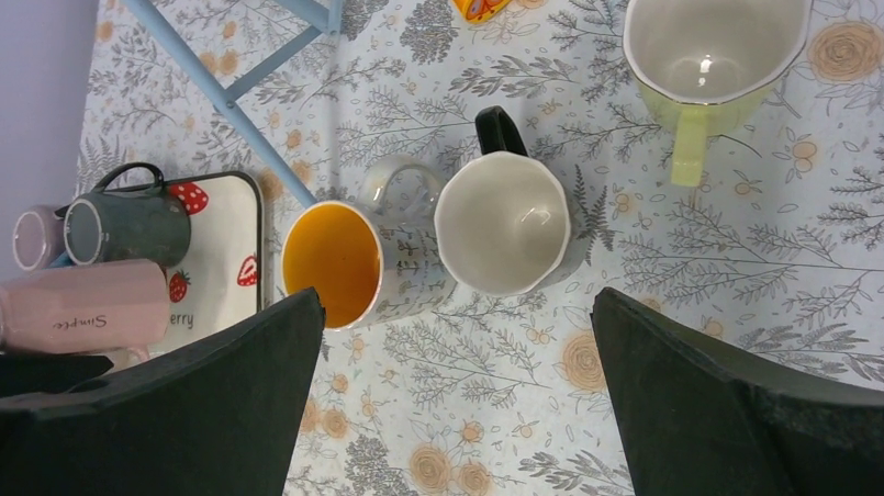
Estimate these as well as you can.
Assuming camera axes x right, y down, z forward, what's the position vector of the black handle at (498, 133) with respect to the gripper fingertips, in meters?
(0.024, -0.082, 0.139)

